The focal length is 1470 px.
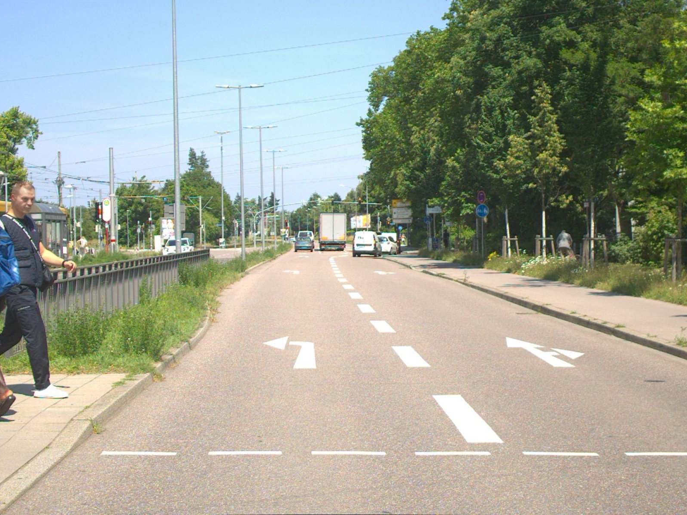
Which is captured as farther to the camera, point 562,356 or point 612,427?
point 562,356

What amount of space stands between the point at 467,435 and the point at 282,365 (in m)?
5.95

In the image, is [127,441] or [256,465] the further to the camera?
[127,441]

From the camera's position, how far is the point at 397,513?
26.2ft

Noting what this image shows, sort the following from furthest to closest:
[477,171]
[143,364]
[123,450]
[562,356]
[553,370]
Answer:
[477,171] → [562,356] → [553,370] → [143,364] → [123,450]

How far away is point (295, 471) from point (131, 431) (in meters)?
2.33

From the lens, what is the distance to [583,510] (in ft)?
26.7

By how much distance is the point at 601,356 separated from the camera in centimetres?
1812

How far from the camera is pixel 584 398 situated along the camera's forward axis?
44.2 feet

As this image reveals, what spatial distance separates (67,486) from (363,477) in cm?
182

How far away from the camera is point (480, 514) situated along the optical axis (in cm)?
791

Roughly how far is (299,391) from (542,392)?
7.55ft

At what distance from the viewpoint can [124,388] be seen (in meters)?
13.1

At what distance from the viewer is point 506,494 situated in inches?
337

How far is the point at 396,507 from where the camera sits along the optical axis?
8.05 meters

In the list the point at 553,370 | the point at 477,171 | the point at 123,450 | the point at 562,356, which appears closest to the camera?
the point at 123,450

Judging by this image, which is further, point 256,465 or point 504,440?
point 504,440

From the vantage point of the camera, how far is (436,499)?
8.24 meters

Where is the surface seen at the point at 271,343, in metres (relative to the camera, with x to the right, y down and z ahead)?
(-0.98, 1.16, 20.07)

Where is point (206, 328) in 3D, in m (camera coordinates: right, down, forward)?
(-1.95, 1.00, 20.98)

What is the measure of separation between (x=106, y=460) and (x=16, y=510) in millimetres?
1776

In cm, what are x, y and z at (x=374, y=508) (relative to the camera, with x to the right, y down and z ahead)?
(17, 137, 807)

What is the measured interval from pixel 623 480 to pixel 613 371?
7047 millimetres
